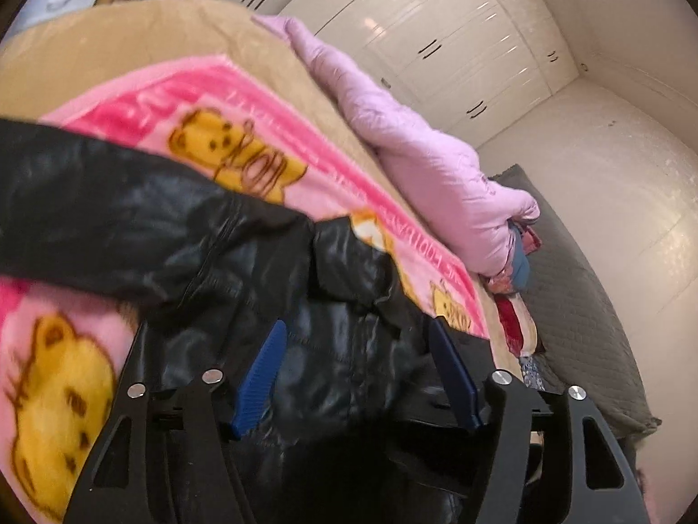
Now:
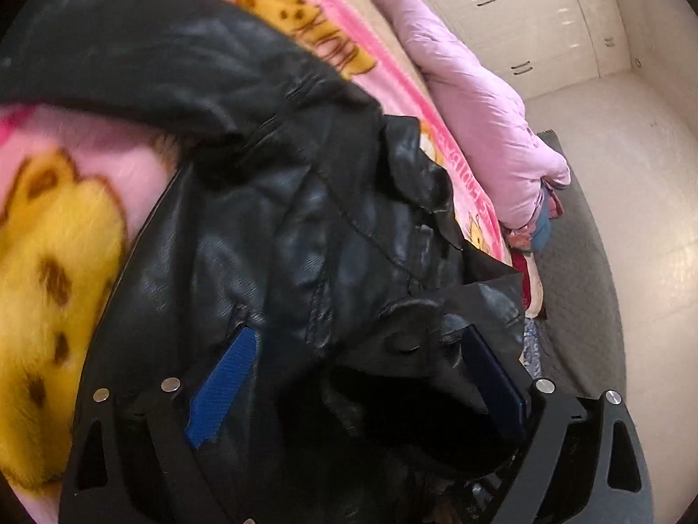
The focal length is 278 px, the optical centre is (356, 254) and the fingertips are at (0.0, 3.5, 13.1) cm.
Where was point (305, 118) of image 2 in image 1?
[230, 259]
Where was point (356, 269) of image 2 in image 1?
[294, 373]
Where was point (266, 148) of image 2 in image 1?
[198, 297]
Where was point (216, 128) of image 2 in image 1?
[155, 299]
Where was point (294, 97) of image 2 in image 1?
[215, 249]
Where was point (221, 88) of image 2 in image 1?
[156, 259]
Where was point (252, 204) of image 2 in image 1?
[195, 341]
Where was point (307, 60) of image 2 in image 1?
[226, 203]
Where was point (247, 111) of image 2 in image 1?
[176, 276]
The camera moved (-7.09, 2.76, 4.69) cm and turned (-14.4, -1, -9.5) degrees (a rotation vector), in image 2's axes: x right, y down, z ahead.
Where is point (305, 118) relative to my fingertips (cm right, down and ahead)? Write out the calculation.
Same point in image 1: (230, 259)
Lens distortion: too large to triangulate
Estimated depth ≈ 18.7 cm
Right of the camera ≈ -3.8 cm
Down from the camera ≈ -10.2 cm
Offset = (right, down, depth) - fingertips = (-3.8, -10.2, 18.7) - (0.0, 3.5, 13.1) = (-3.8, -13.7, 5.6) cm
Would the fingertips close on that exact spot? no
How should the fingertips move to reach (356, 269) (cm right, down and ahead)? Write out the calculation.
Same point in image 1: (294, 373)
Lens distortion: too large to triangulate
Estimated depth ≈ 22.6 cm
Right of the camera = (x - centre x) * depth / focal length = (356 - 356) * 22.6 / 278 = 0.0 cm
Down from the camera = (y - centre y) * depth / focal length = (269 - 254) * 22.6 / 278 = 1.2 cm
Offset = (right, down, depth) - fingertips = (0.0, 1.2, 22.6) - (0.0, 3.5, 13.1) = (0.0, -2.3, 9.5) cm
Would the fingertips close on that exact spot? no
